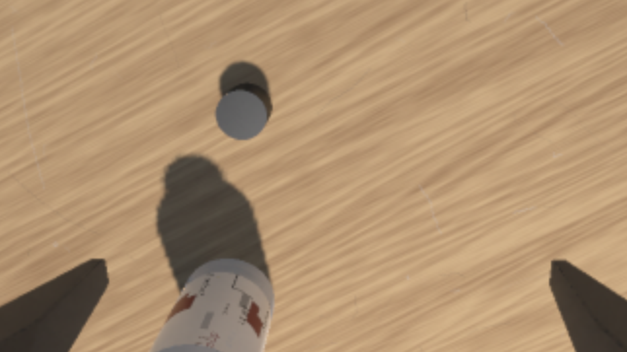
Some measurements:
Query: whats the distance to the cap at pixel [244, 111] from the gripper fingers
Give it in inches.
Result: 6.3 inches.
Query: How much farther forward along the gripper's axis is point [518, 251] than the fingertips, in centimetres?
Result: 16.7 centimetres.
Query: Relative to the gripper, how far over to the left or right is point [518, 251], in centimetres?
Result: Right: 9.0 centimetres.
